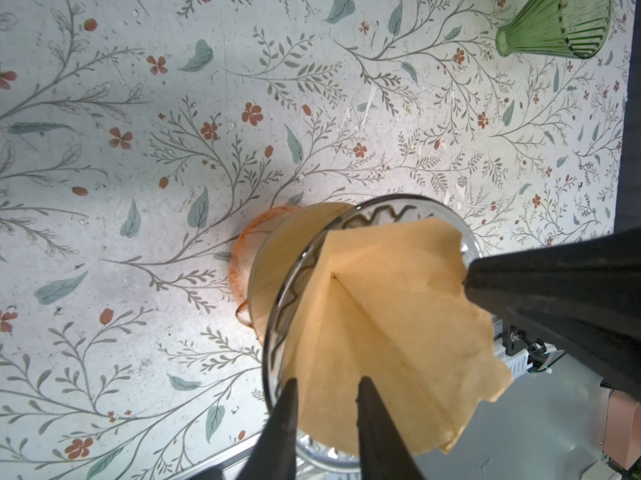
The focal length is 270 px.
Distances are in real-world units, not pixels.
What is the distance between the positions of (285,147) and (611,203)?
62.7 centimetres

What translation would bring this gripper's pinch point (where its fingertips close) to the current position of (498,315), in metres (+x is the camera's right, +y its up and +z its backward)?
(0.066, 0.024, -0.006)

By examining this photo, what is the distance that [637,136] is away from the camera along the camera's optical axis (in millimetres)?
509

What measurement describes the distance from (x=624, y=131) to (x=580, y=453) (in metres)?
0.663

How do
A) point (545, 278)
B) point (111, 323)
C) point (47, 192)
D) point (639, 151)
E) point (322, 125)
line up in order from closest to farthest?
point (545, 278)
point (47, 192)
point (111, 323)
point (322, 125)
point (639, 151)

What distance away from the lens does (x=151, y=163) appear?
200mm

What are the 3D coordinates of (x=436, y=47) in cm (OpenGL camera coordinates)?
(12.3, 19.2, -28.4)

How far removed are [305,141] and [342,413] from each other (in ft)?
0.655

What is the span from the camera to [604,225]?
490 millimetres

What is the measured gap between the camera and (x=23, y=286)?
0.182 metres

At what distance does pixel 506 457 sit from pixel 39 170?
0.706 metres

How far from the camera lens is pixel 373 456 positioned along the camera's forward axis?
2.55 inches

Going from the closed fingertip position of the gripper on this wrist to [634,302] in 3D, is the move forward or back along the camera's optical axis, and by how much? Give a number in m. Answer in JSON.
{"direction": "back", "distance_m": 0.031}

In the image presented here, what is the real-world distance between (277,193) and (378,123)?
4.85 inches

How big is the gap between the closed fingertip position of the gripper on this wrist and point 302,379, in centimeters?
1.8

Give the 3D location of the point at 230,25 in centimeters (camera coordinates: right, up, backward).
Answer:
(-6.8, 15.2, -20.6)

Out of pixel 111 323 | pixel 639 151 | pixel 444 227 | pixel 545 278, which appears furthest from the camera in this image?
pixel 639 151

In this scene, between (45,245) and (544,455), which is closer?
(45,245)

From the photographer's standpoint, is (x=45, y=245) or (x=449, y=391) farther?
(x=45, y=245)

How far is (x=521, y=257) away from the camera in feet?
0.286

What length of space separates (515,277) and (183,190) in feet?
0.702

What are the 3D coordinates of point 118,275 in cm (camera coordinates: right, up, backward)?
(-14.7, -2.4, -20.2)

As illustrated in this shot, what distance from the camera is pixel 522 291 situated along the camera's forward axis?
8.3cm

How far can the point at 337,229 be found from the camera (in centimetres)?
9.4

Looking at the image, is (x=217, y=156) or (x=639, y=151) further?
(x=639, y=151)

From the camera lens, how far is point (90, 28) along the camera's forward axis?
0.578ft

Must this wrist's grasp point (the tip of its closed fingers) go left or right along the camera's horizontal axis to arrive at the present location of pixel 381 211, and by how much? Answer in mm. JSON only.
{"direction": "right", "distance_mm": 22}
